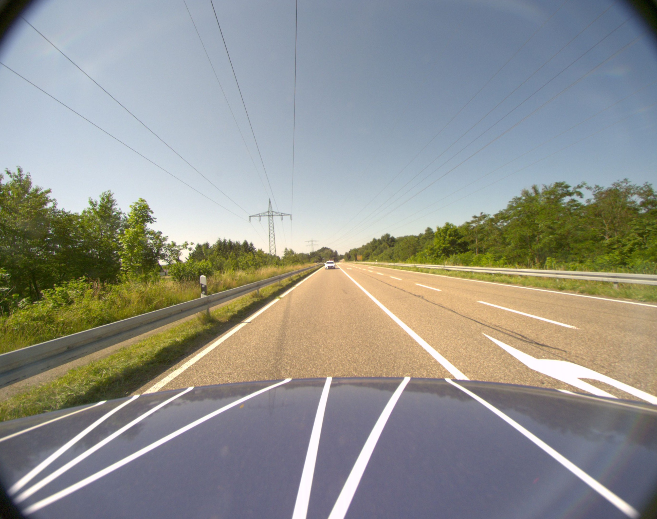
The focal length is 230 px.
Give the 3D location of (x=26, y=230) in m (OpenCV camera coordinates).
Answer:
(-16.07, -1.65, 12.25)

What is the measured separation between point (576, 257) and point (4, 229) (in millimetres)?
34697

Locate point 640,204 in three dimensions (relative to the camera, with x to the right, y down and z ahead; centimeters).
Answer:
(2308, -426, 1715)

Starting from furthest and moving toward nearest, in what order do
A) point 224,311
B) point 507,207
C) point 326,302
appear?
point 507,207 > point 326,302 > point 224,311

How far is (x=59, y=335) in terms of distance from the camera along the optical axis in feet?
18.2

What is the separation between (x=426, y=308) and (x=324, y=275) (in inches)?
714

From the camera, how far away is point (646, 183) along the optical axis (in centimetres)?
1485

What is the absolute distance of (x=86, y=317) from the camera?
6337 mm

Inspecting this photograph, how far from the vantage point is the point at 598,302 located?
24.4 feet

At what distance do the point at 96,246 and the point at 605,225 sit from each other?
39176 mm

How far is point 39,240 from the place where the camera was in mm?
12847

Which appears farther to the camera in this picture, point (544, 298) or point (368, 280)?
point (368, 280)

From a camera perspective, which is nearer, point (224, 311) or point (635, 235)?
point (224, 311)

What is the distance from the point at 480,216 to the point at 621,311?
2643 centimetres

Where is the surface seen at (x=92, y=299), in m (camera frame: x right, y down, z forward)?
(-7.18, 1.14, 7.00)

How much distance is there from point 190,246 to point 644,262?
2733 cm

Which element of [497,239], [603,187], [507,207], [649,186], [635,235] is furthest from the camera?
[497,239]

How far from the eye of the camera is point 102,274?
17.2 metres

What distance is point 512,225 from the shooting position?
23.9 metres

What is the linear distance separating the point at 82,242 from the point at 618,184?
38.4 meters

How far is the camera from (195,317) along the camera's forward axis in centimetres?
513

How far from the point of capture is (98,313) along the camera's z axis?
254 inches

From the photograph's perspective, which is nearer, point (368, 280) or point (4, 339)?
point (4, 339)
